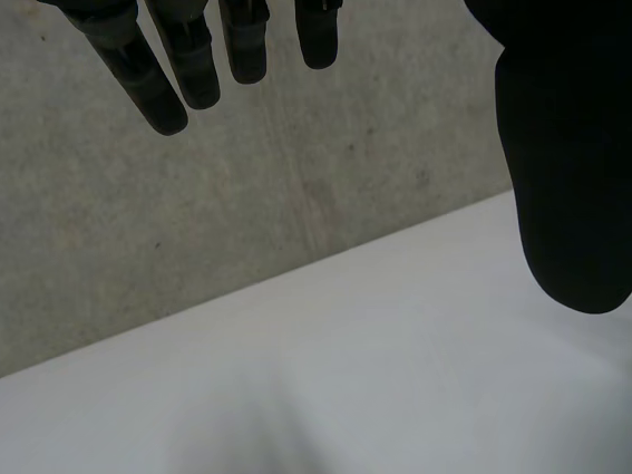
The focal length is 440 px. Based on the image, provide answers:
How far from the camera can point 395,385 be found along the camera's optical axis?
348mm

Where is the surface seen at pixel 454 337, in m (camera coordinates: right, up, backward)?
(0.124, -0.090, -0.388)

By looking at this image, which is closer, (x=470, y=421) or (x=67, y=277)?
(x=470, y=421)

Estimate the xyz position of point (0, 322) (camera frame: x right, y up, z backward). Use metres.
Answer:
(-0.399, -0.109, -0.565)

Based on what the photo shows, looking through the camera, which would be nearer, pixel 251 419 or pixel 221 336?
pixel 251 419

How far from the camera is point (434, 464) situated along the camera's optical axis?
267 mm

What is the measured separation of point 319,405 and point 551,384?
17.4 centimetres

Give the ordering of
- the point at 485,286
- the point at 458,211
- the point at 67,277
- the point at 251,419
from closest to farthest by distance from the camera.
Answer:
the point at 251,419
the point at 485,286
the point at 67,277
the point at 458,211

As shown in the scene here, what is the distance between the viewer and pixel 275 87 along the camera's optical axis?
0.61 meters

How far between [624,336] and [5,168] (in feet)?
2.18

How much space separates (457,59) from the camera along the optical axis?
69.4cm

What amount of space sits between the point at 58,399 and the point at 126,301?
15.6cm

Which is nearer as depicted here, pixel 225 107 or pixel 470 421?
pixel 470 421

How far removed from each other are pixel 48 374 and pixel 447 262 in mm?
516

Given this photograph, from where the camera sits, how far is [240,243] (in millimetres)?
643

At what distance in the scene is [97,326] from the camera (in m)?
0.60

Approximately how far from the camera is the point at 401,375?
35.8 cm

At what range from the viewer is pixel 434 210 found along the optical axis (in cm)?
73.8

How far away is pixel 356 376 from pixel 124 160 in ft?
1.34

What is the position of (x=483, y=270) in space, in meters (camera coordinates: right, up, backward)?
(0.193, -0.039, -0.498)

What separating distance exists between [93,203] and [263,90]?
27.0cm

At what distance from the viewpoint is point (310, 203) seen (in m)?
0.67

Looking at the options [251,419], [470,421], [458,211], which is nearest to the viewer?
[470,421]
